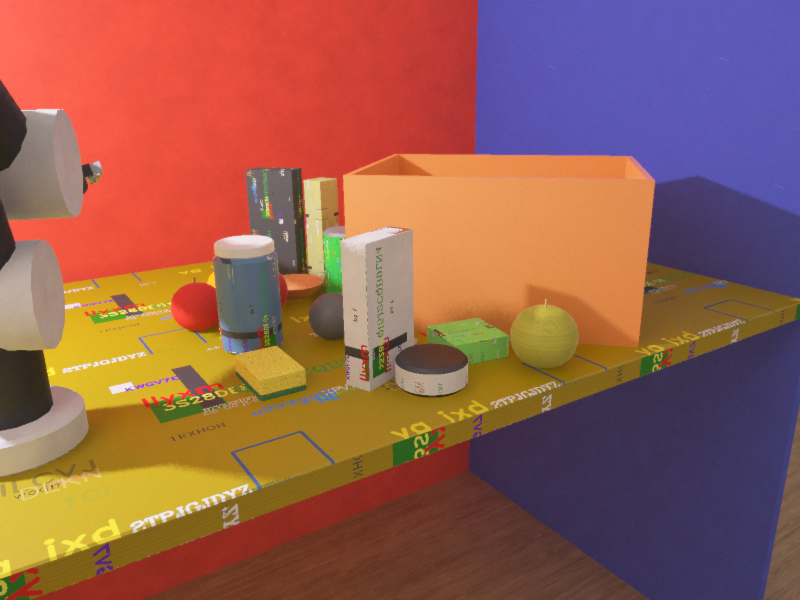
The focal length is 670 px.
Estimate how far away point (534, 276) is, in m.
0.888
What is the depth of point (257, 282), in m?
0.844
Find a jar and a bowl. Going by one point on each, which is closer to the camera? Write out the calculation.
Jar: at (247, 293), depth ≈ 84.3 cm
Bowl: at (302, 283), depth ≈ 116.1 cm
Depths: 84.3 < 116.1
Closer: jar
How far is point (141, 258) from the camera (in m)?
1.295
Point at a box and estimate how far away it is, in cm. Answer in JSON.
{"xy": [319, 219], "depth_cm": 114.0}
